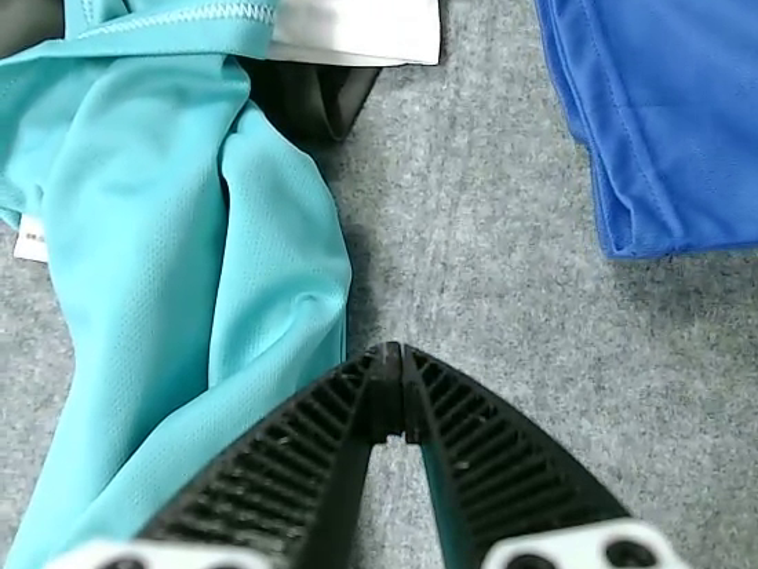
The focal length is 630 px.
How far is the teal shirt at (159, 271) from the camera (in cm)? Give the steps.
Actual span ≈ 10.1 cm
Edges: (50, 271), (349, 271)
Apparent span = 349 − 50 = 299 px
Distance from the camera = focal length × actual span ÷ apparent span = 630 × 10.1 ÷ 299 = 21.3 cm
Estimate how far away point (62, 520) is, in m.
0.204
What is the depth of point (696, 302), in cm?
22.2
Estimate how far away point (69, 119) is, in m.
0.218
